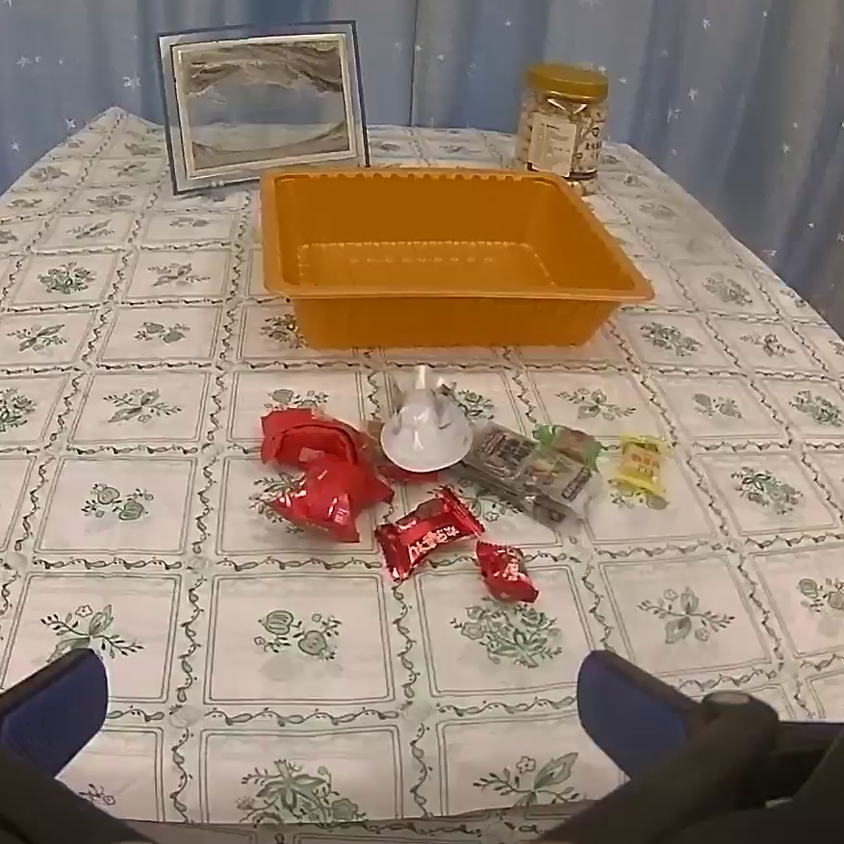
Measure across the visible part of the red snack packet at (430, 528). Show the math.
Real size ≈ 5.1 cm
Endpoints: (384, 557), (467, 507)
Size in pixels = √((467 − 384)² + (557 − 507)²) = 97 px
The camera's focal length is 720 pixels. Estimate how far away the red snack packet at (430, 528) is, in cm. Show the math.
Depth = focal length × real size / size in pixels = 720 × 5.1 / 97 = 37.9 cm
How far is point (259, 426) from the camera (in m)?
0.435
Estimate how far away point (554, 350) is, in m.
0.508
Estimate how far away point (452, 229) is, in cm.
60.6
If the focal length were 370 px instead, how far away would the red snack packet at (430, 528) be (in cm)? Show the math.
Depth = focal length × real size / size in pixels = 370 × 5.1 / 97 = 19.5 cm
